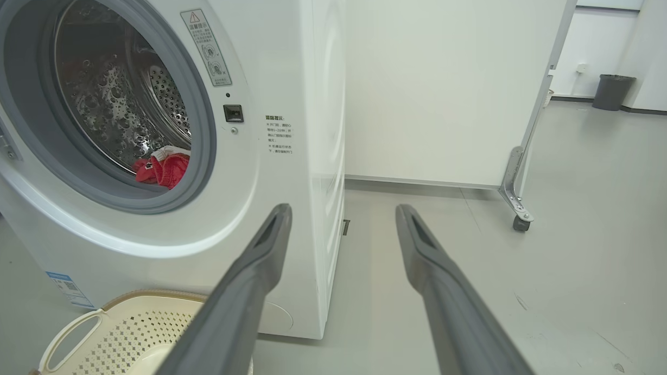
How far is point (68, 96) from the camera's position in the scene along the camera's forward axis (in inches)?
17.89

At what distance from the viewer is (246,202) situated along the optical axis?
1.231 feet

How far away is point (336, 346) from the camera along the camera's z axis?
1.703 ft

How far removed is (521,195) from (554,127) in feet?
4.24

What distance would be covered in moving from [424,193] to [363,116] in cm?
41.4

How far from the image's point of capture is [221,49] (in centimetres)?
29.5

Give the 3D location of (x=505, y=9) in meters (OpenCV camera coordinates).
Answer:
(0.467, -0.484, 0.729)

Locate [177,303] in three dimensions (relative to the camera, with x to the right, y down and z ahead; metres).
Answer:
(-0.290, 0.214, 0.467)

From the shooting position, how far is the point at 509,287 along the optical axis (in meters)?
0.64

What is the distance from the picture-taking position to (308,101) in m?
0.30

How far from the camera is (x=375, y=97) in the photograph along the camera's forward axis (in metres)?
0.89

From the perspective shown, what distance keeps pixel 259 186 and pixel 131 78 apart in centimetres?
59.5

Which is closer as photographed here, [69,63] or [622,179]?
[69,63]

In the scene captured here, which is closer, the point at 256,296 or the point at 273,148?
the point at 256,296

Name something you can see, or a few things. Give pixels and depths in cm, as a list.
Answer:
- white partition [448,84]: 83.5 cm
- dark bin [611,91]: 233.1 cm

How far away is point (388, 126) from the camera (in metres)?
0.92

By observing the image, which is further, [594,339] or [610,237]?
[610,237]

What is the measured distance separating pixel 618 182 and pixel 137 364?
5.954 ft
